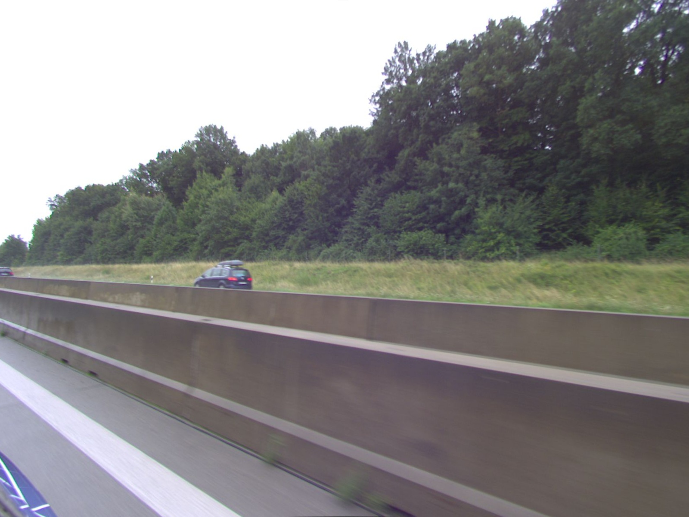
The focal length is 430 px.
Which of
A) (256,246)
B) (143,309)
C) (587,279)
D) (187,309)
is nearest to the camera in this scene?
(187,309)

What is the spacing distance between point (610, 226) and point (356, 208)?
107ft

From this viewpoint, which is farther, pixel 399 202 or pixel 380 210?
pixel 380 210

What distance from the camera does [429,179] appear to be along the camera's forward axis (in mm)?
46177

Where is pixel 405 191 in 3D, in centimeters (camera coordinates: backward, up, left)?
(-5335, 808, -749)

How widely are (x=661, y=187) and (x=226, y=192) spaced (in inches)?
2235

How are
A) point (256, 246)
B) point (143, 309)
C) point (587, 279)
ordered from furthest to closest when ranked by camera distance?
point (256, 246), point (587, 279), point (143, 309)

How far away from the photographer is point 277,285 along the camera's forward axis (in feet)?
80.6

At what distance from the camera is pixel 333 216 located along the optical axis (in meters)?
56.8

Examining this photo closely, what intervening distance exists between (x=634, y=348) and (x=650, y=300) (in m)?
20.3

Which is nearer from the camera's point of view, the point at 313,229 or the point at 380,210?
the point at 380,210

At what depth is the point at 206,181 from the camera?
80.0 metres

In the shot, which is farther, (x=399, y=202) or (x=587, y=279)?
(x=399, y=202)

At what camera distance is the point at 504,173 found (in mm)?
41833

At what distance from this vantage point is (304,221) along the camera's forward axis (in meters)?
60.0

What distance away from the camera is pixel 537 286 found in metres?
24.7

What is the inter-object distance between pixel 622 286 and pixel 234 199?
5744 centimetres

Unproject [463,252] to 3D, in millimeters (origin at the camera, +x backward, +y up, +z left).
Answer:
(-41900, 557, -11555)

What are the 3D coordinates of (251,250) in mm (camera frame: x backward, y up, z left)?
(-61966, 1164, 13471)

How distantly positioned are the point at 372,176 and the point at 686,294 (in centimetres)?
4094

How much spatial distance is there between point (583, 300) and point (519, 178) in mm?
25677

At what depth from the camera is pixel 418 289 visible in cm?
2874

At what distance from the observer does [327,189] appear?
5822cm
